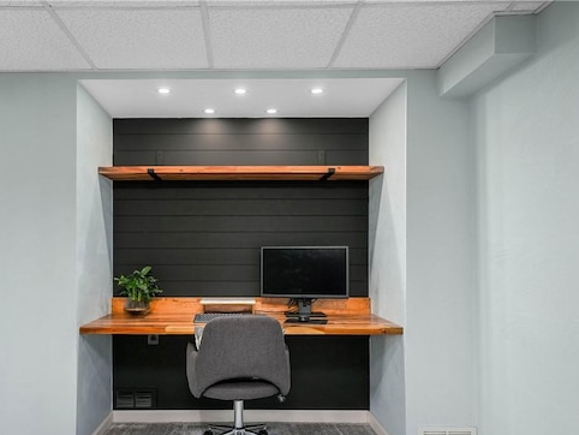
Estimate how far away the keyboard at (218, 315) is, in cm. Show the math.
Edge pixels: (193, 318), (250, 313)
True size ≈ 39.5 cm
Apparent size = √((250 − 193)² + (318 − 313)²) = 57 px
Focal length ≈ 450 px
Depth = focal length × true size ÷ apparent size = 450 × 39.5 ÷ 57 = 311.8 cm
